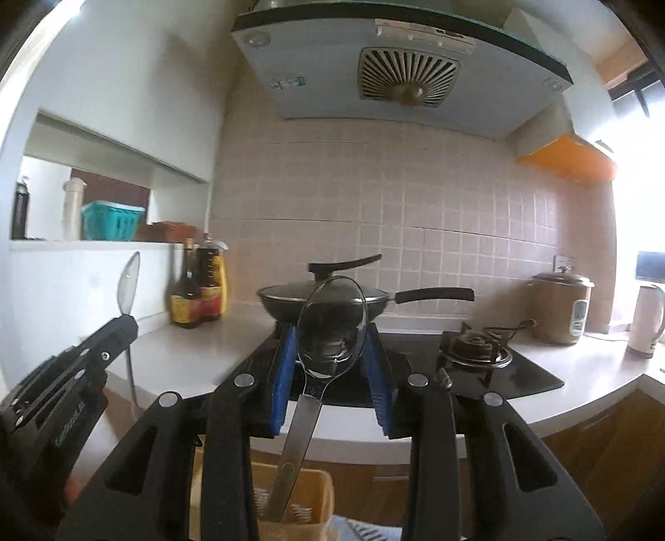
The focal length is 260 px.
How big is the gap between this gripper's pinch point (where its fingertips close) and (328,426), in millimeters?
266

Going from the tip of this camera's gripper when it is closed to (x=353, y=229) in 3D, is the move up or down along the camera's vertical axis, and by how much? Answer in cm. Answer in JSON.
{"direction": "up", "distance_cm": 17.5}

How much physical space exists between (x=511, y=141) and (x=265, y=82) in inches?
38.01

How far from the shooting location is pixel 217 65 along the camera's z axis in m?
0.683

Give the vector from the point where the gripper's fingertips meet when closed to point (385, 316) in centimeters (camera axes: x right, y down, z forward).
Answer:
(18.4, 11.8, 72.1)

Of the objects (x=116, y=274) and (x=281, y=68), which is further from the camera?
(x=281, y=68)

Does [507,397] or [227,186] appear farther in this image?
[227,186]

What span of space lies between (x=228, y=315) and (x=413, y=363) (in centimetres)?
63.7

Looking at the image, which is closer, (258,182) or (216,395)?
(216,395)

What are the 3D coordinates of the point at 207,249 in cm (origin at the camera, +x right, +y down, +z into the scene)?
(-39.6, -6.8, 75.0)

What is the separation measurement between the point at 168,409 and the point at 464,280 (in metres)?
0.937

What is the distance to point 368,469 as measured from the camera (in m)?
0.297

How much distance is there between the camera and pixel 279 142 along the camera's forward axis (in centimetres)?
85.3

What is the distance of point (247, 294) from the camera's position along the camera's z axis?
0.900m

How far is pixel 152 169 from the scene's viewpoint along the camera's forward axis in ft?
2.103

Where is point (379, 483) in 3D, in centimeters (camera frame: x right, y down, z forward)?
(7.8, 34.4, 30.2)

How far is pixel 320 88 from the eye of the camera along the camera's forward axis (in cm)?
66.9

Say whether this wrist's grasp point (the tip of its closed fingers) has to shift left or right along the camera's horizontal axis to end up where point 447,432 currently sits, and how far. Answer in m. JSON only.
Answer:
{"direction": "right", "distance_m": 0.031}

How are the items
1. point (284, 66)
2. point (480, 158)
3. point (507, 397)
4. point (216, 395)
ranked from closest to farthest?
point (216, 395)
point (507, 397)
point (284, 66)
point (480, 158)

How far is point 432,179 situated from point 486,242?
1.002ft

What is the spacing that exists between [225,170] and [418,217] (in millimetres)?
743

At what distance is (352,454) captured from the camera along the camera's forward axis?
0.288 m

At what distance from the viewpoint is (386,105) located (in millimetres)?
757

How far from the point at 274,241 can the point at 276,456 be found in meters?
0.705

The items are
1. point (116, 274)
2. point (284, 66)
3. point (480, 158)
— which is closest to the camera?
point (116, 274)

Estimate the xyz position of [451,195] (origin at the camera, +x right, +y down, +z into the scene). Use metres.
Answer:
(0.431, -0.269, 0.815)

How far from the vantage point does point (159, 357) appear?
17.55 inches
